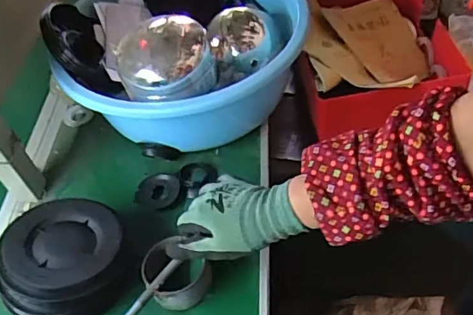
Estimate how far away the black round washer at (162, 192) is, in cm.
71.3
